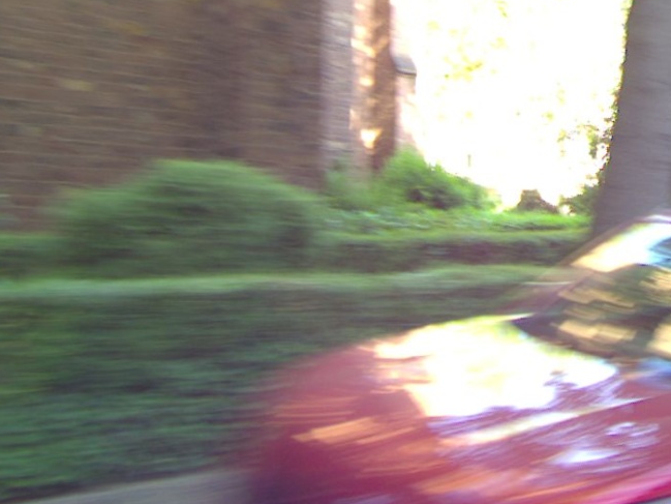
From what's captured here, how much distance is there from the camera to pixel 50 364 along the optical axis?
507 centimetres

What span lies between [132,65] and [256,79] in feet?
5.37

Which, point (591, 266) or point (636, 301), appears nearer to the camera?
point (636, 301)

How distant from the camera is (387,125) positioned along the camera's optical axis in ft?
86.2

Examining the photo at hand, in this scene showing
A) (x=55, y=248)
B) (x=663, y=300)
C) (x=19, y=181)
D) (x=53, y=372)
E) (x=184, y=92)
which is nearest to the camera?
(x=663, y=300)

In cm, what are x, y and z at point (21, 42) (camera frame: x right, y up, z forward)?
(-363, 237, 1265)

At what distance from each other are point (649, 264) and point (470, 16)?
4919 cm

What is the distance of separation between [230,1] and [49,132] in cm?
265

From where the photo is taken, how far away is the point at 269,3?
13.0 m

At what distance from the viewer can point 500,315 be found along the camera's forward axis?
147 inches

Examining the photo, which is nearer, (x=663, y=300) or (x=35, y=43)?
(x=663, y=300)

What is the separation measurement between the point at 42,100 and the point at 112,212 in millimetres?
6494

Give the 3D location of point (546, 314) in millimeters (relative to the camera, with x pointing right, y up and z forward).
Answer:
(745, -210, 3540)

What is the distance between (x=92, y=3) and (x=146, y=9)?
0.69 m

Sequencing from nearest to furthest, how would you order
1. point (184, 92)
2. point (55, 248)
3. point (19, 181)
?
point (55, 248) < point (19, 181) < point (184, 92)

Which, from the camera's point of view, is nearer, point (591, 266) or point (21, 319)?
point (591, 266)

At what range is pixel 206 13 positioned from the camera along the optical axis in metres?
13.6

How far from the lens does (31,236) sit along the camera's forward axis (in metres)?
8.45

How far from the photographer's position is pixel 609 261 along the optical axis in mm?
3545

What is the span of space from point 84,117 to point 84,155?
1.48 feet

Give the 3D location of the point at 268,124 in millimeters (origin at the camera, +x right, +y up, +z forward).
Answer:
(-795, 1534, 13032)

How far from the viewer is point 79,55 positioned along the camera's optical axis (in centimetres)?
1299

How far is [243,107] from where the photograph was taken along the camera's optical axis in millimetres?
12872
